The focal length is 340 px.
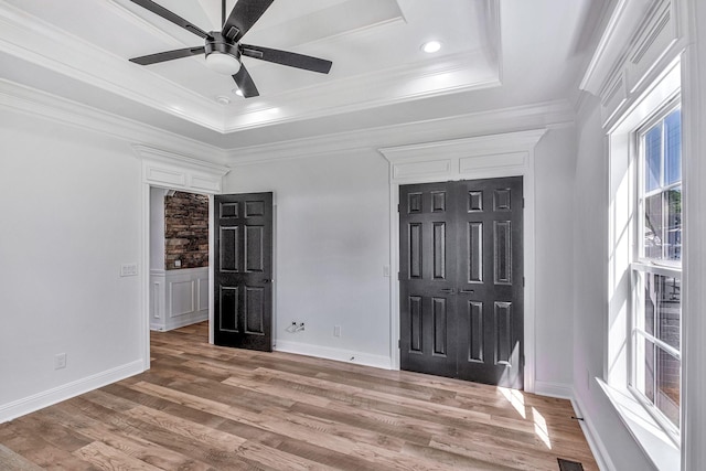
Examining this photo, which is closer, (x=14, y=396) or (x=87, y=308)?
(x=14, y=396)

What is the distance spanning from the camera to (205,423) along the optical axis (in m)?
2.67

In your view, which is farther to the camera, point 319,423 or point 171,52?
point 319,423

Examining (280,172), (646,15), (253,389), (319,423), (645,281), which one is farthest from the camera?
(280,172)

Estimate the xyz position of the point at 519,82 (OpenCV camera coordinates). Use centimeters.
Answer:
(130, -120, 269)

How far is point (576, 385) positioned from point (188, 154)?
4.73m

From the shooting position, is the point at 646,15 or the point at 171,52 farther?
the point at 171,52

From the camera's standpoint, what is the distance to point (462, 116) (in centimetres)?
342

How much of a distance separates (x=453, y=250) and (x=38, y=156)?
383 cm

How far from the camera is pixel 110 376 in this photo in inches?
135

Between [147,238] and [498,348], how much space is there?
3830 mm

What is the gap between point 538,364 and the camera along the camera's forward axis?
127 inches

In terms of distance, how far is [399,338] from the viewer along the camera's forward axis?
3.75 meters

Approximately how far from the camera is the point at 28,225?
2850 millimetres

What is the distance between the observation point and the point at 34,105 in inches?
113

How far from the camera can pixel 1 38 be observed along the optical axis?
2.19m

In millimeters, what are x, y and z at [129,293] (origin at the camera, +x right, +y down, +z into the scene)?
(-2355, 616, 3623)

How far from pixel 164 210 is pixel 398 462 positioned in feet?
16.8

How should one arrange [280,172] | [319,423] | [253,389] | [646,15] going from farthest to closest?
[280,172] → [253,389] → [319,423] → [646,15]

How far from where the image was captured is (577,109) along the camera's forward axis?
2.99m

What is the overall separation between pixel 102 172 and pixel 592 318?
4.43 m

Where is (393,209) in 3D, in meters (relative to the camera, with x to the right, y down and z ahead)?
(0.44, -0.29, 3.77)

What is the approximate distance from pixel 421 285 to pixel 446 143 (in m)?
1.48
